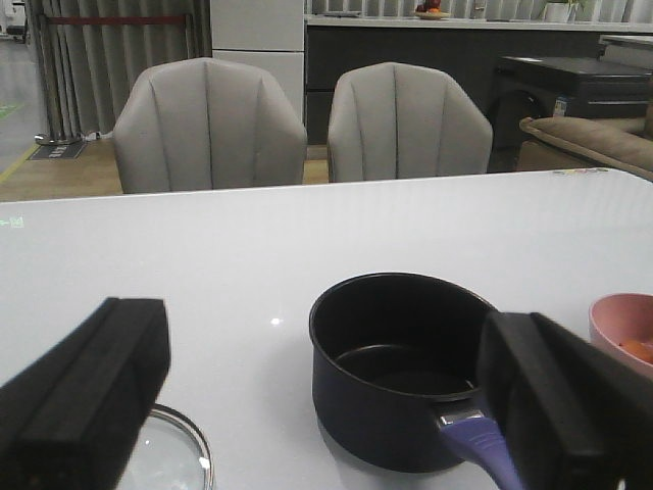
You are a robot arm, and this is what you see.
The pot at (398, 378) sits 482 mm from the camera.
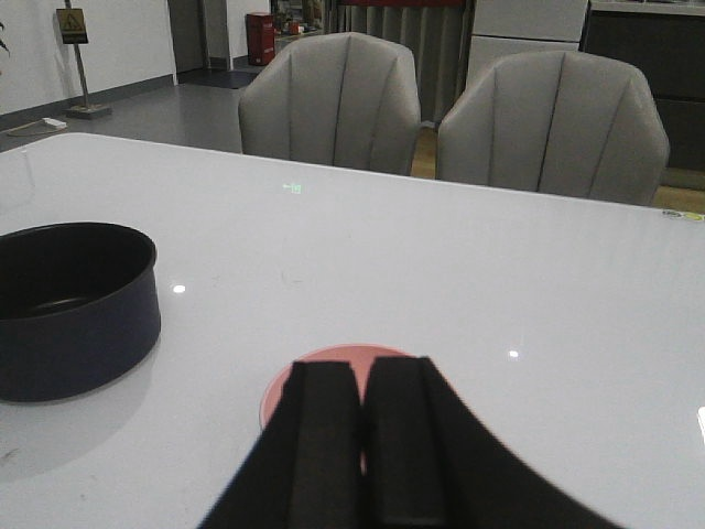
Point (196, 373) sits 473 mm from the camera.
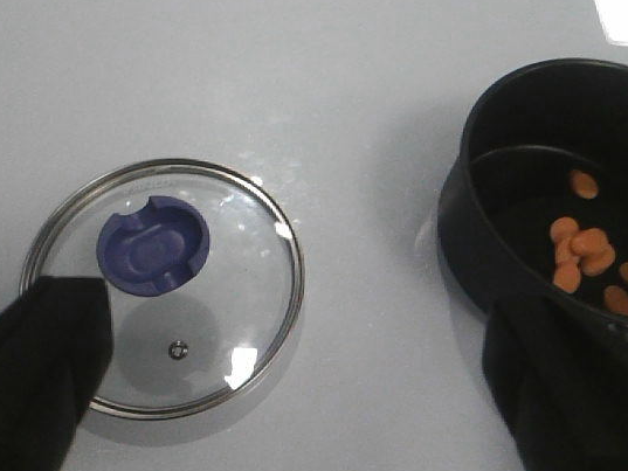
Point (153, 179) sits 397 mm from the camera.
